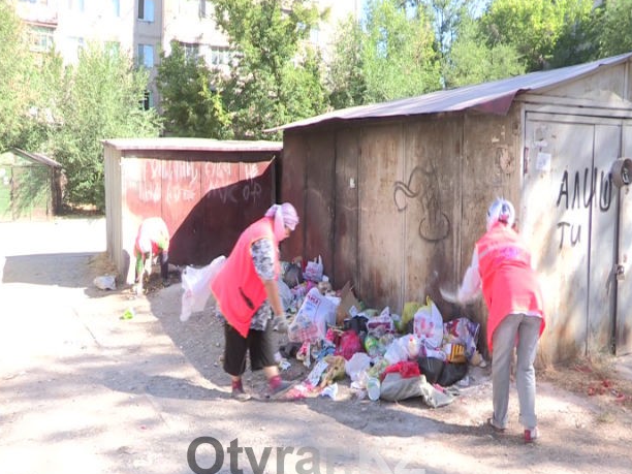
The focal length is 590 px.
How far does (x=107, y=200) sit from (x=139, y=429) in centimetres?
825

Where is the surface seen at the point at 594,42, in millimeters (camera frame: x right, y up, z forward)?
(14632, 10208, 31346)

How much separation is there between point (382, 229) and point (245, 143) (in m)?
4.86

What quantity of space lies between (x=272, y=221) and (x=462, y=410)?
218 centimetres

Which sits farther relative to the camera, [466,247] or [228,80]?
[228,80]

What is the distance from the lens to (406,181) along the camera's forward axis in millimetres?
6449

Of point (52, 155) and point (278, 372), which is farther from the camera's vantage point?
point (52, 155)

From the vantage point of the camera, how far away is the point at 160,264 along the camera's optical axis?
9.68 metres

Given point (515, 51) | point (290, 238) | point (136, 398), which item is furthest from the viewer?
point (515, 51)

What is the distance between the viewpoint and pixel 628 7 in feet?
77.1

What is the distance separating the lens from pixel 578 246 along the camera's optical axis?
5.66 m

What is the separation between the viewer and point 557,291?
18.2 ft

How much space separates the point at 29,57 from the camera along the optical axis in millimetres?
25255

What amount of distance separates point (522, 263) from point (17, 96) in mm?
24699

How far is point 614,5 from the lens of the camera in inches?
988

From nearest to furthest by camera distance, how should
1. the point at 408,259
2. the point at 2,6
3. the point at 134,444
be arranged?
the point at 134,444
the point at 408,259
the point at 2,6

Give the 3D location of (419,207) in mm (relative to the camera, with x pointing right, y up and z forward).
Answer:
(1091, 315, 6246)

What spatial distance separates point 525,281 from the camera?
13.4 feet

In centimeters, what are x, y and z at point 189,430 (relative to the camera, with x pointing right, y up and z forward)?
(-95, -144, 442)

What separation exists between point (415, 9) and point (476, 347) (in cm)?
3539

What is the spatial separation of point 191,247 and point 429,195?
5.57 metres

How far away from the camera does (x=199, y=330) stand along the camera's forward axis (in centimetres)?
715

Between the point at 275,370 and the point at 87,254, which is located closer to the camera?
the point at 275,370
